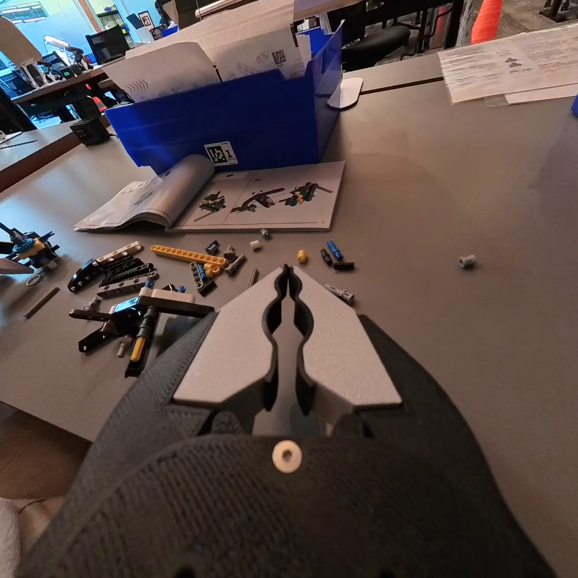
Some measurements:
<question>Let me know the depth of point (392, 216). Reply in plain English.</question>
<answer>Maybe 0.221 meters.</answer>
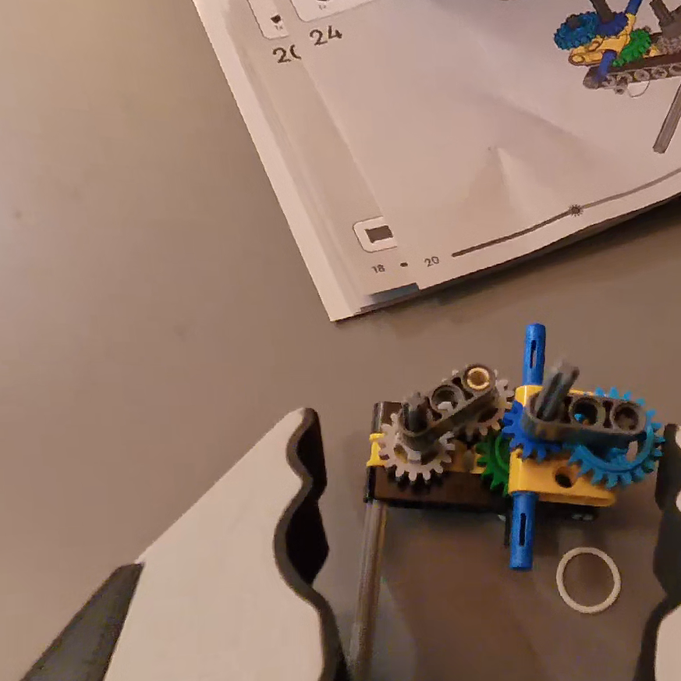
<question>Let me know the depth of point (162, 446). Reply in plain English.</question>
<answer>Maybe 0.171 meters.</answer>
